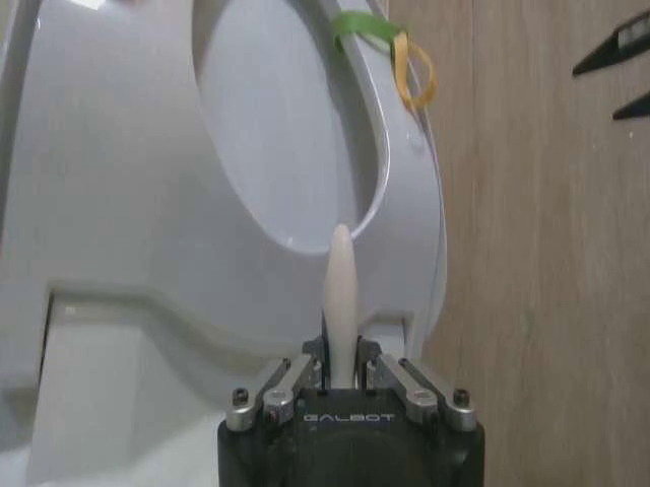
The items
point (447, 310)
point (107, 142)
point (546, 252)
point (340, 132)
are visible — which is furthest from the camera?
point (447, 310)

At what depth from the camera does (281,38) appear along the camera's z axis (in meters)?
0.390

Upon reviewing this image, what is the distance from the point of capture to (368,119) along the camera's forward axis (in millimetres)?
382

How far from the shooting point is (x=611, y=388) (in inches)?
18.50

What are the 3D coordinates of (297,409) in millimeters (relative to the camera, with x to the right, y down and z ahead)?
(-12, 45, 124)

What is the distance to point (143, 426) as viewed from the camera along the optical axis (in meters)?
0.227

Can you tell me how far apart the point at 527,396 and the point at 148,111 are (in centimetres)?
59.5

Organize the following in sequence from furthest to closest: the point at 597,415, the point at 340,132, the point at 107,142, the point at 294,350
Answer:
1. the point at 597,415
2. the point at 340,132
3. the point at 294,350
4. the point at 107,142

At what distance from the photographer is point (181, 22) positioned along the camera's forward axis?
0.243 meters

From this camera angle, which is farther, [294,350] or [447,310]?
[447,310]

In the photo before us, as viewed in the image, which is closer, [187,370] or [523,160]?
[187,370]

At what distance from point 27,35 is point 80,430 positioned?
178mm

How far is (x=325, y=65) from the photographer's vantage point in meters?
0.417

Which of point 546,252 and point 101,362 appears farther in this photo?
point 546,252

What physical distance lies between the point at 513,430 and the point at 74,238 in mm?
613

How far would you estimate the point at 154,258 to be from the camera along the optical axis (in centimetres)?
22.4

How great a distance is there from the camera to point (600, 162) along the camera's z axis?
19.84 inches

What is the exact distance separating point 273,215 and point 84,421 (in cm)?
19.9

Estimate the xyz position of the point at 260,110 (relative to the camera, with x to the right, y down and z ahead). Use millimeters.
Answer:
(-74, -111, 358)

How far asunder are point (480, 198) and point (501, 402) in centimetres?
28.1

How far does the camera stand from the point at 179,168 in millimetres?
226

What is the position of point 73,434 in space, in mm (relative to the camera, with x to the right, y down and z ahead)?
(-156, 86, 202)
